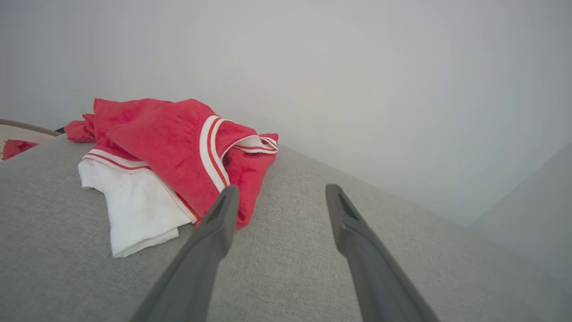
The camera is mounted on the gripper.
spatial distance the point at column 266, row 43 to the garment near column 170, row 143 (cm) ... 36.3
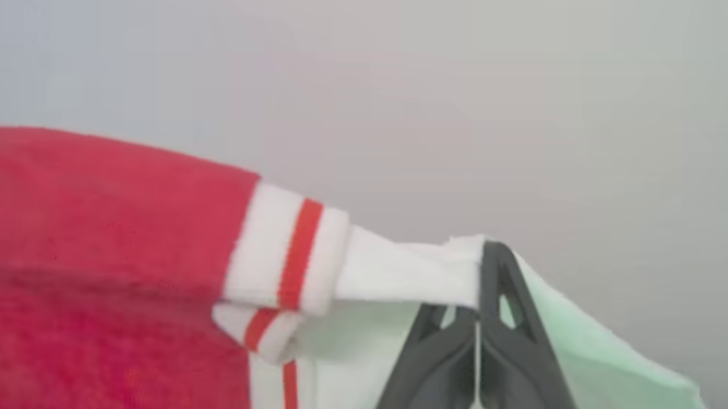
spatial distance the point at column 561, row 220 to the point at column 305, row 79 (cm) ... 16.5
